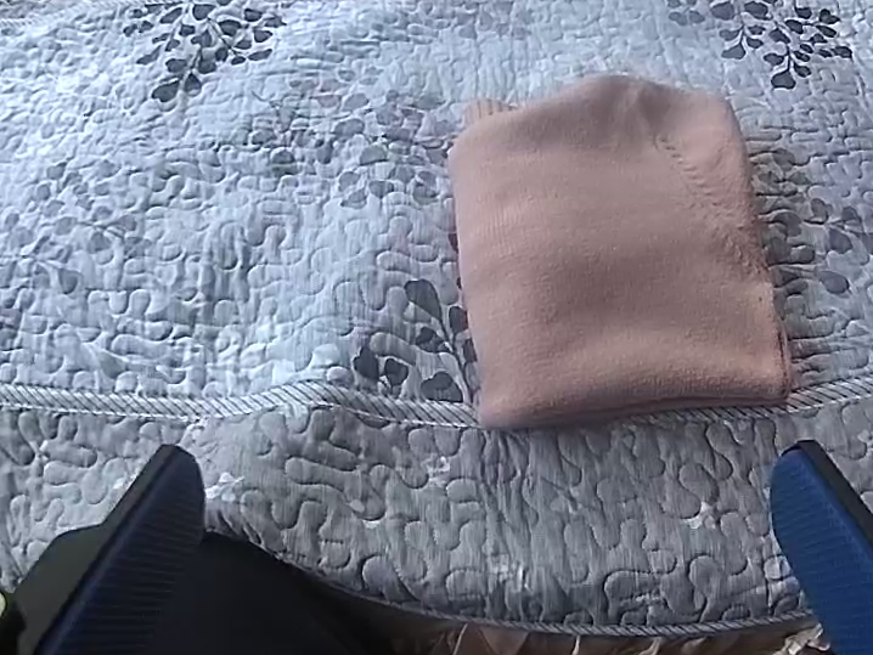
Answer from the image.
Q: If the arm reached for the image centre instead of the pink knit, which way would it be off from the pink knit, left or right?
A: Left
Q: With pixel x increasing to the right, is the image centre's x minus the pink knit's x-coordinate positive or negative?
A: Negative
